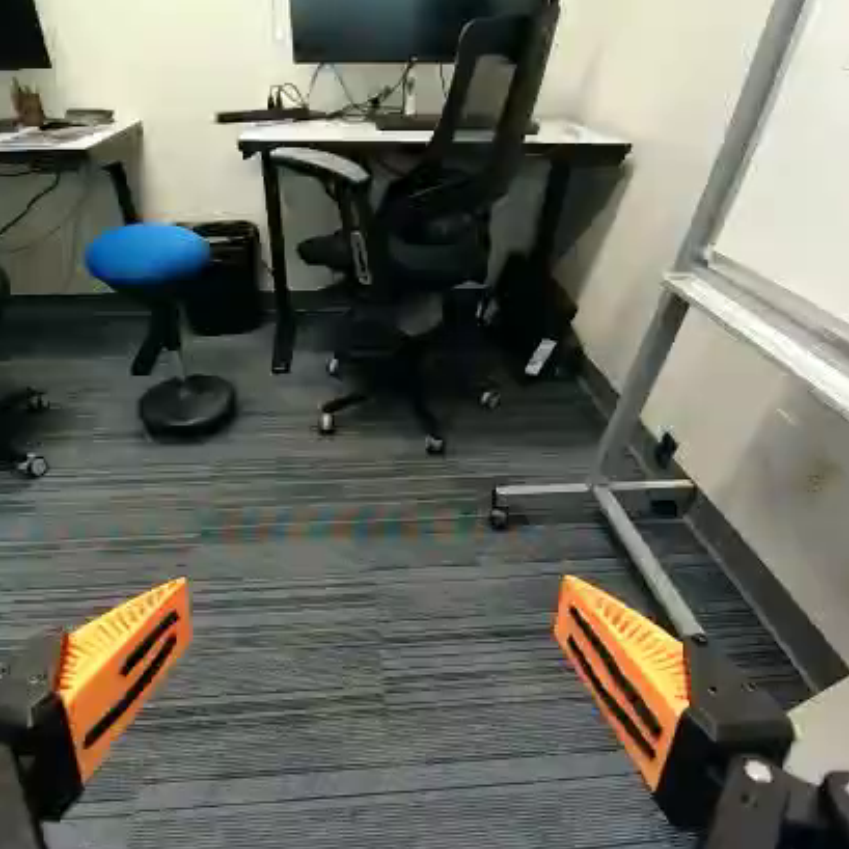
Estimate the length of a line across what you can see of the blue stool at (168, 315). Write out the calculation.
Physical size ~ 61.1 cm
Edges: (137, 225), (210, 433)
Size in the image = sqrt((210 - 137)**2 + (433 - 225)**2) = 220 px
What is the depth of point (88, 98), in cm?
179.9
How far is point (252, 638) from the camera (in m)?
1.087
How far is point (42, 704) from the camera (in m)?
0.114
